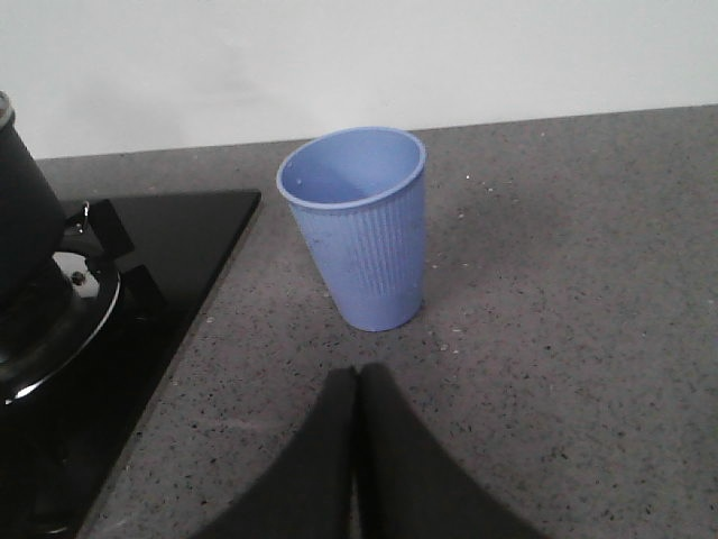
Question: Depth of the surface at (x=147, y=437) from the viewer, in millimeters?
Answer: ~314mm

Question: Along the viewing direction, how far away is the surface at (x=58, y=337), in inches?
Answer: ~14.6in

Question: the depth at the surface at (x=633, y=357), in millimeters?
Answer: ~298mm

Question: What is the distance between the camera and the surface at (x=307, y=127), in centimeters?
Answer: ~55.9cm

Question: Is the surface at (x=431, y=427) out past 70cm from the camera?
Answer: no

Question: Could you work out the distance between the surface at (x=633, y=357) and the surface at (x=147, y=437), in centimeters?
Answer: ~27.2cm

